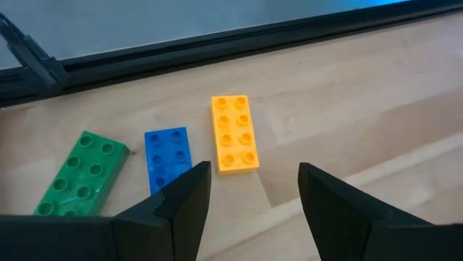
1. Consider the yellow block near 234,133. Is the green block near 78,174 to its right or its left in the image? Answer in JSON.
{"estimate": "left"}
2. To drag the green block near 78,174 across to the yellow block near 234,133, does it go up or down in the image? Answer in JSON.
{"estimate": "up"}
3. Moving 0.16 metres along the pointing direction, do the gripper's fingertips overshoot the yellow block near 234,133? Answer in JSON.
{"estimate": true}
